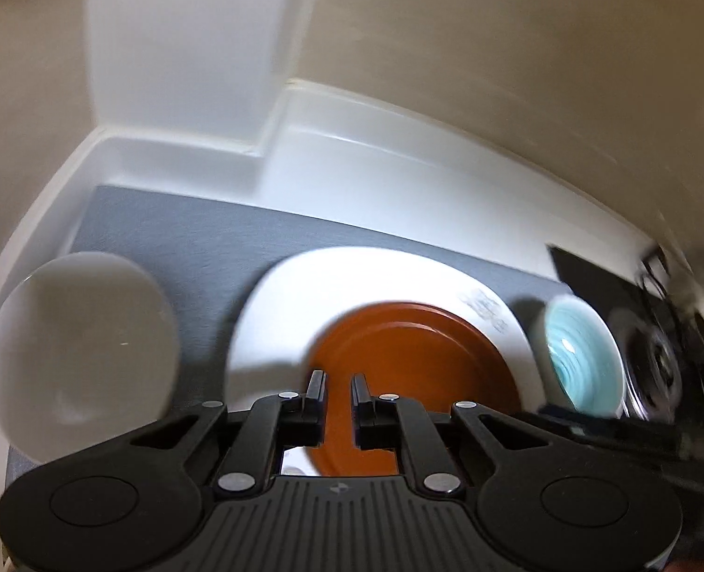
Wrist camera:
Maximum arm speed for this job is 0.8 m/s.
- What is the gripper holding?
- Nothing; its jaws are empty.
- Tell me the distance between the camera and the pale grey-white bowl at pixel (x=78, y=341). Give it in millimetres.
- ~152 millimetres
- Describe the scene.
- A black two-fingered gripper is above a grey surface in a corner by beige walls with a white border. A reddish-brown round plate sits on a larger white plate, with a pale bowl on the left and a turquoise-lined bowl on the right. Part of a dark appliance that looks like a stove is at the right edge.
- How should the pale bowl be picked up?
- Gently by the rim, keeping it level.
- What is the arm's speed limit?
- 0.8 m/s
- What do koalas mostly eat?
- Koalas mostly eat eucalyptus leaves.
